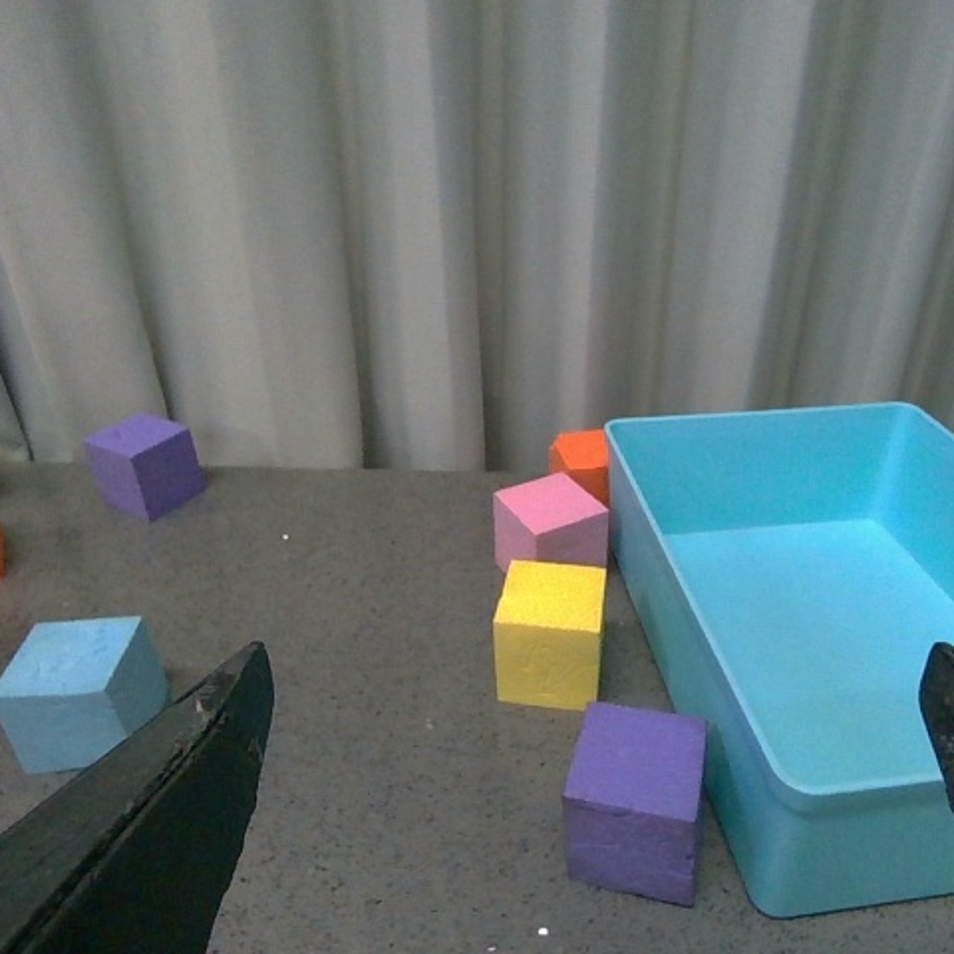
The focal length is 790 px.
Question: Suppose the picture is spun 180°: on which side of the purple cube at (142,458) does the block at (631,794) land, left or right?
Answer: left

Question: If a vertical line swept across the image from left to right, which would it hit last: the yellow cube at (547,625) or the purple cube at (142,458)?
Answer: the yellow cube

Question: If a horizontal line swept up the image from its bottom edge, which would it touch first, the yellow cube at (547,625) or the block at (631,794)?
Answer: the block

